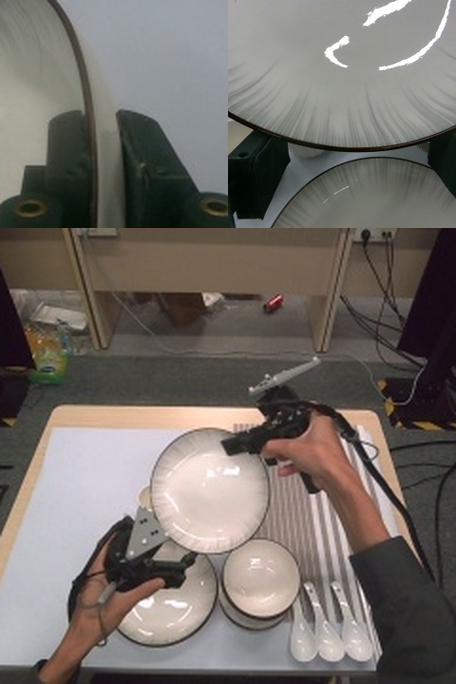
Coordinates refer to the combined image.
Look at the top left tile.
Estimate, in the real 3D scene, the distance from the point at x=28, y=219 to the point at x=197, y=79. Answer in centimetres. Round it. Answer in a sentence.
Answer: My estimate is 34 centimeters.
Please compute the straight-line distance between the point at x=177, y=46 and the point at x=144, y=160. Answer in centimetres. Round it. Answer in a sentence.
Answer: I'd say 34 centimeters.
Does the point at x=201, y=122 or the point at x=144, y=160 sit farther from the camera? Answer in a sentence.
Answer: The more distant is the point at x=201, y=122.
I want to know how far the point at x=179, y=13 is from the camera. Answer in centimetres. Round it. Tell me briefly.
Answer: 43 centimeters.
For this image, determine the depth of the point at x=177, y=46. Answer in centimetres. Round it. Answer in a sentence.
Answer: It's roughly 41 centimeters from the lens.
